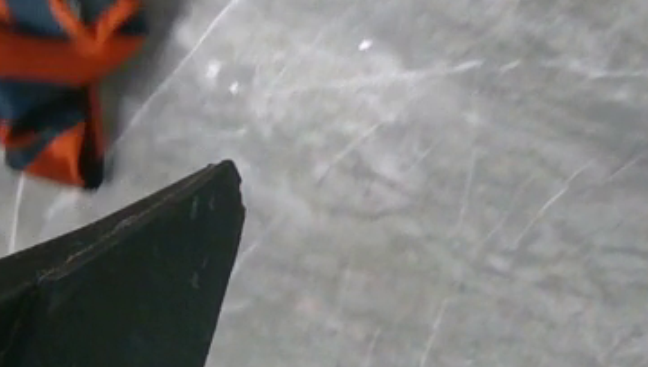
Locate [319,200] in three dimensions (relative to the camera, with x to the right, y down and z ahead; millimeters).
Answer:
(-1, 7, 339)

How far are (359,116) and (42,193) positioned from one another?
0.17 m

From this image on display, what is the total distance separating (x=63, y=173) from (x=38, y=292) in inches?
11.12

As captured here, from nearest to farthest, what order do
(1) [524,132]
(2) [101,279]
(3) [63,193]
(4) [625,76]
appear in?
(2) [101,279] → (4) [625,76] → (1) [524,132] → (3) [63,193]

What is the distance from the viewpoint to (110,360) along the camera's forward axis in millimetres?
112

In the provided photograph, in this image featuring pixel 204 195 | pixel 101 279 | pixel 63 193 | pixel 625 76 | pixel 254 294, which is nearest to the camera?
pixel 101 279

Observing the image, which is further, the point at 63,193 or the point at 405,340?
the point at 63,193

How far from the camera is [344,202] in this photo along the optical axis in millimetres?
334

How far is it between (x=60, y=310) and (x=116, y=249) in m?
0.01

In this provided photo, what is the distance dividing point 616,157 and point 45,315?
22.9 centimetres

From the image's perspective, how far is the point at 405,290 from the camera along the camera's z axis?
0.34 metres

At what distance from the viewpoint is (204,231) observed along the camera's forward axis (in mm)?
142

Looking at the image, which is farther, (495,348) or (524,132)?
(495,348)

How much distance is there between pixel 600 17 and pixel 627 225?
0.265 feet

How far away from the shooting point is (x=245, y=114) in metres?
0.34

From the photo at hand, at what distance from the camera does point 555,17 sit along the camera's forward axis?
0.27 metres

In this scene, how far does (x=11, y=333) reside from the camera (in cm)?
9.1

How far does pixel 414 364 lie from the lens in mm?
346

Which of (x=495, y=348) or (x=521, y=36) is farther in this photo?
(x=495, y=348)

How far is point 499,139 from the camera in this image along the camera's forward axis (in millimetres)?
295

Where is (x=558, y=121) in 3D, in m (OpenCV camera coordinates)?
(0.087, -0.023, 0.283)

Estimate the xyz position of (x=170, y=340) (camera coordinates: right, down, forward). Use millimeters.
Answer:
(-22, 23, 130)
